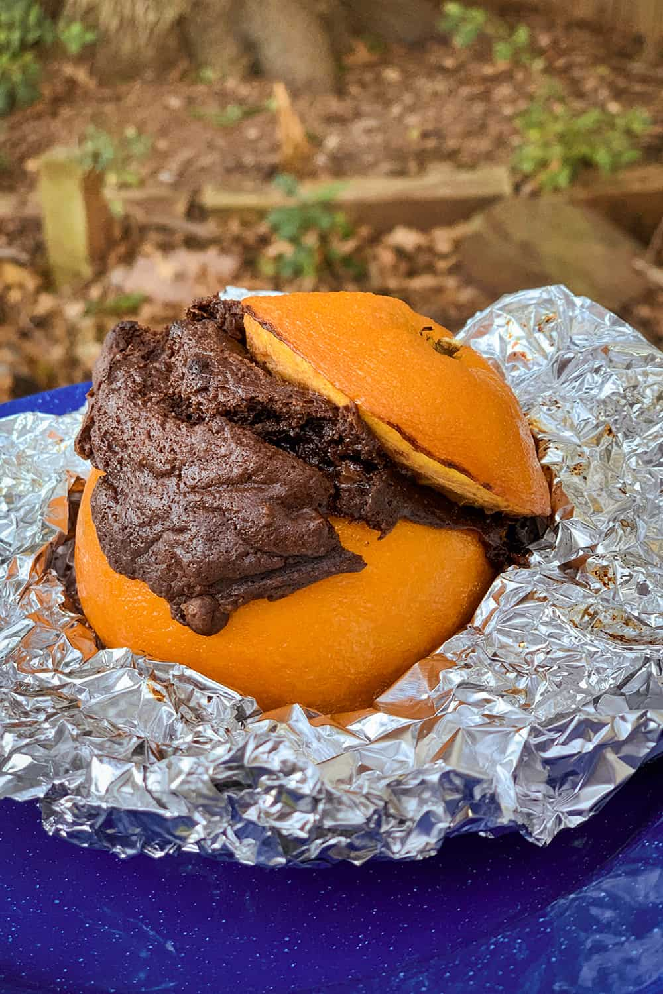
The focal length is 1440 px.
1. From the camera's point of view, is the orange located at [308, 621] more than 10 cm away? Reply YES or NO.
YES
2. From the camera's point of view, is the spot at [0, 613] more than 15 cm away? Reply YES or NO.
YES
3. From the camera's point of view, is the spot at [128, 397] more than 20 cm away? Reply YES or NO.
YES
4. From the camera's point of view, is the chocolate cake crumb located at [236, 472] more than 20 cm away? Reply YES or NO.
YES
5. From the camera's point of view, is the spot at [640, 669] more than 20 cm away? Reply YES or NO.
YES
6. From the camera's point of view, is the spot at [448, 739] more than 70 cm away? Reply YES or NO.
NO
